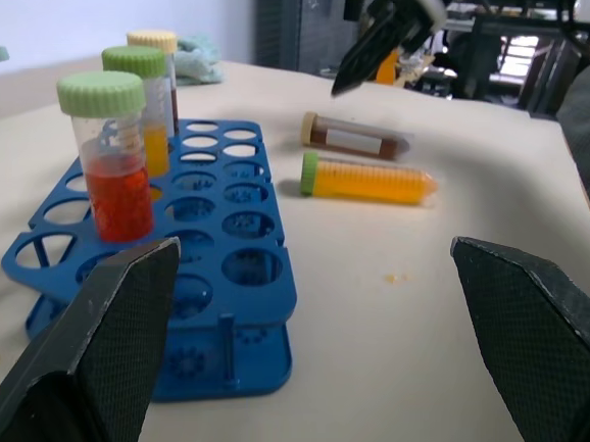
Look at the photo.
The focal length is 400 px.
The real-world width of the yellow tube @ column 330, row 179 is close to 2.9 cm.
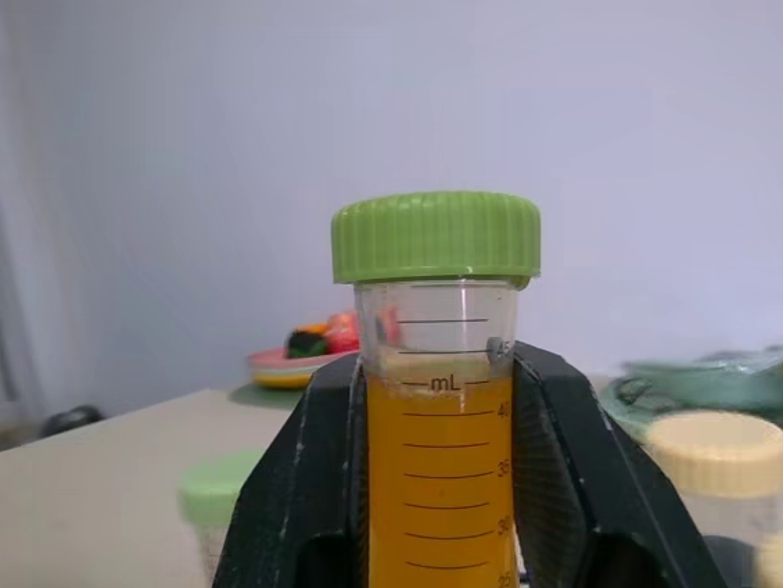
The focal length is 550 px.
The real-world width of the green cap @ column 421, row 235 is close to 1.1 cm.
